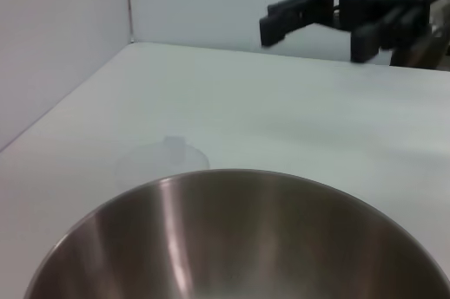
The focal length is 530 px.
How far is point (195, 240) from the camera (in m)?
0.374
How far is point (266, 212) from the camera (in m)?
0.373
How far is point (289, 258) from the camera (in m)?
0.371
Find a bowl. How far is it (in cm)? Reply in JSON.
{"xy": [162, 233], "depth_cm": 36.2}
